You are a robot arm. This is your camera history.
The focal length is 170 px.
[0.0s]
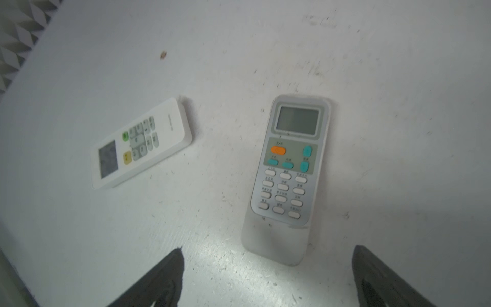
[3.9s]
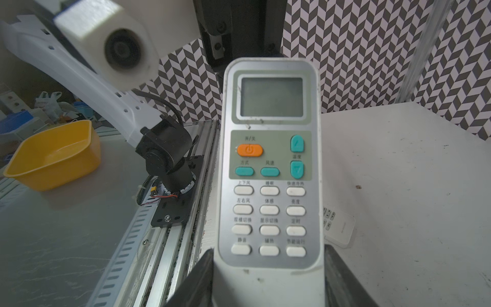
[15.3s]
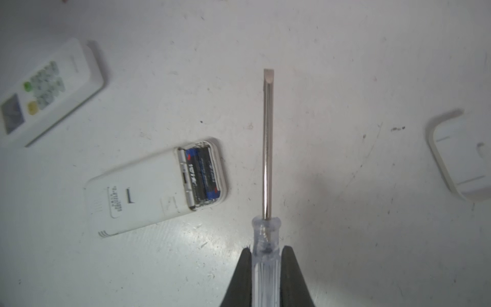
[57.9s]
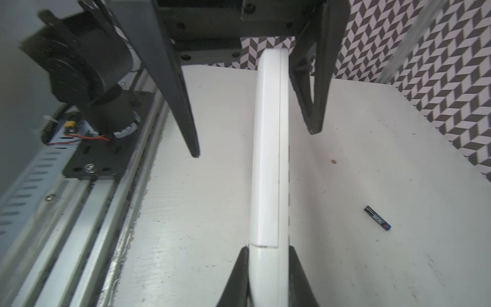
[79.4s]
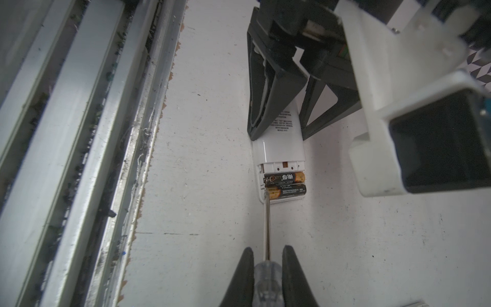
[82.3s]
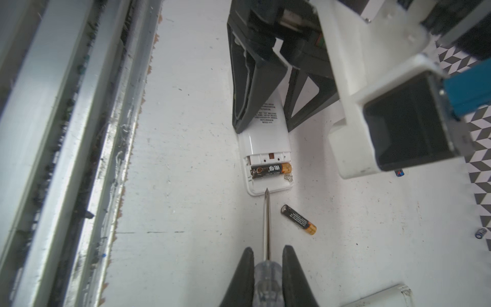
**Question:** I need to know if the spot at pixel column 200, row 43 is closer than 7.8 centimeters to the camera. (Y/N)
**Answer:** N

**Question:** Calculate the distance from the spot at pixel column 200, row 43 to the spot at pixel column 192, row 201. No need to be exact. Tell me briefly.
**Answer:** roughly 15 centimeters

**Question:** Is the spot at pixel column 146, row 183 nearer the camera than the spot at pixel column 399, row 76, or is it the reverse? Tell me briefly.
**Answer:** Should be the spot at pixel column 399, row 76.

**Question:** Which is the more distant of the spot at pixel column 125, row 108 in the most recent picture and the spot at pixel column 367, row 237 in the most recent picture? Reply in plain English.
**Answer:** Probably the spot at pixel column 367, row 237 in the most recent picture.

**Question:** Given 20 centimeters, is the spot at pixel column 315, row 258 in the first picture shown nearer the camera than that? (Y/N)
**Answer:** Y

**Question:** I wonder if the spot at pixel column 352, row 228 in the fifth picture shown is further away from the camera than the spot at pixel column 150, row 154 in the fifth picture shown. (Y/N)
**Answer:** Y

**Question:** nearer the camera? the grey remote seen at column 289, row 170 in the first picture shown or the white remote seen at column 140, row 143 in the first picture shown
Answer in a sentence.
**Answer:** I'd say the grey remote.

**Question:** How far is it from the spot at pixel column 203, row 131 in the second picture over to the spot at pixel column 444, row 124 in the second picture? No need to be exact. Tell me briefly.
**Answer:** Roughly 76 centimeters in a straight line.

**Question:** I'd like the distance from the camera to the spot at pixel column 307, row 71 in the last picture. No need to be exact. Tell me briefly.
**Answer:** Around 11 centimeters.

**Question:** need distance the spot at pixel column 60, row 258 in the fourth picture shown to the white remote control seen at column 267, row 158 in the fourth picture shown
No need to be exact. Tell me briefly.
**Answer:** Straight line: 27 centimeters.

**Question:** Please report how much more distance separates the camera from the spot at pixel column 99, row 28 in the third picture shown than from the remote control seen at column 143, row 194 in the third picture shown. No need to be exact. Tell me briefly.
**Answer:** By about 5 centimeters.

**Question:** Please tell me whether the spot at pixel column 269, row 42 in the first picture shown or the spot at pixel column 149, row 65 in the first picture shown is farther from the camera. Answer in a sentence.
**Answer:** I'd go with the spot at pixel column 149, row 65 in the first picture shown.

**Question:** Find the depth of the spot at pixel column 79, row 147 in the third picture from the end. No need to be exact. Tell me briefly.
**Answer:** About 27 centimeters from the camera.

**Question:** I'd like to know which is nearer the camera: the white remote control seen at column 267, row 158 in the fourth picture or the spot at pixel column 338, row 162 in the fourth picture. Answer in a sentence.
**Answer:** That would be the white remote control seen at column 267, row 158 in the fourth picture.

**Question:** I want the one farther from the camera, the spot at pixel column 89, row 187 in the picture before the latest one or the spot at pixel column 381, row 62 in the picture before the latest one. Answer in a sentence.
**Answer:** The spot at pixel column 89, row 187 in the picture before the latest one lies farther out.

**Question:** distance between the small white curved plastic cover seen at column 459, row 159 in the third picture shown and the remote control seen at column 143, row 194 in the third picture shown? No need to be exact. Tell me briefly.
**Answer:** Roughly 24 centimeters in a straight line.

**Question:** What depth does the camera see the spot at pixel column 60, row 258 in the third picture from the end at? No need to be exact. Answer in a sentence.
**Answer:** I'd say 19 centimeters.

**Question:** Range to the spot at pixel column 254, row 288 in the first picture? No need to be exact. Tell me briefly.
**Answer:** Estimated at 15 centimeters.

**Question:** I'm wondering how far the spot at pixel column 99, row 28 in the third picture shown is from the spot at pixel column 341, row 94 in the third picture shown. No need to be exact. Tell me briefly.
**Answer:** ~28 centimeters

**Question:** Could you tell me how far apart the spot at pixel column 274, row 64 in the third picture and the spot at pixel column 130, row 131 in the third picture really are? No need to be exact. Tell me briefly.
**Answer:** Close to 16 centimeters.

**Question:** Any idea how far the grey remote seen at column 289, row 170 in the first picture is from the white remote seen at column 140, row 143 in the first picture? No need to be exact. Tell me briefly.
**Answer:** Around 17 centimeters, point to point.

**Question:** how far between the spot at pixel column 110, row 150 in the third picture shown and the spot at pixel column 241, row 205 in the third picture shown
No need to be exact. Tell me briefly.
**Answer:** Approximately 15 centimeters.

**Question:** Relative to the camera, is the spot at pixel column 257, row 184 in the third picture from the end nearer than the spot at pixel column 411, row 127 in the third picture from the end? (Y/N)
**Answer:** Y

